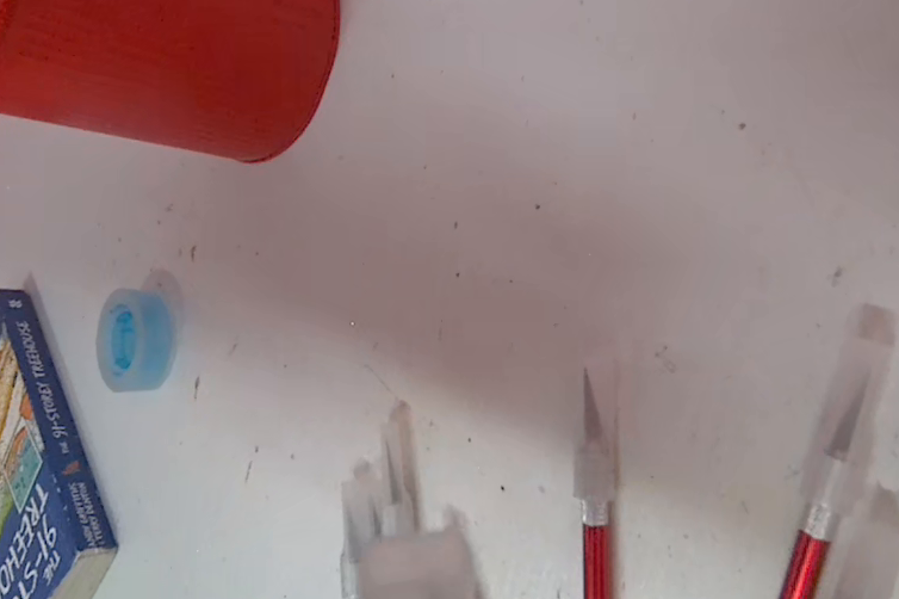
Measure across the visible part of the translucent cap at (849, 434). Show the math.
Physical size ≈ 5.8 cm
Opposite edges: (818, 539), (888, 310)
Size in the image = √((888 - 818)² + (539 - 310)²) = 239 px
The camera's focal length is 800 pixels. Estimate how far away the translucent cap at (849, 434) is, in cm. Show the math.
Depth = focal length × physical size / size in the image = 800 × 5.8 / 239 = 19.4 cm
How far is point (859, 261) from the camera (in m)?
0.21
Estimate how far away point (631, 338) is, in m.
0.25
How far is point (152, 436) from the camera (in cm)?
43.0
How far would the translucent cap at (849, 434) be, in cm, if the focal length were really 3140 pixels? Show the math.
Depth = focal length × physical size / size in the image = 3140 × 5.8 / 239 = 76.2 cm
